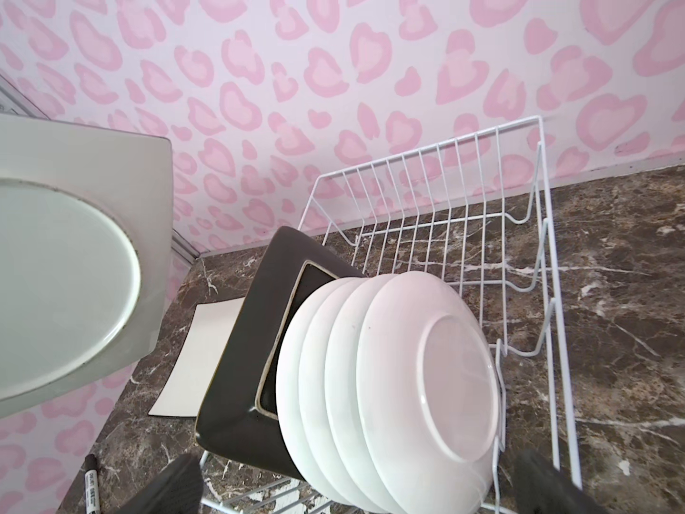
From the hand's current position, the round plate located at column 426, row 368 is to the right.
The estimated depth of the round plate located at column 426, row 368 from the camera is 245 mm.
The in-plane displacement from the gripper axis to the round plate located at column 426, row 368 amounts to 57 mm to the right and 75 mm down.
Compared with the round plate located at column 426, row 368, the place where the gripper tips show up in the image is lower.
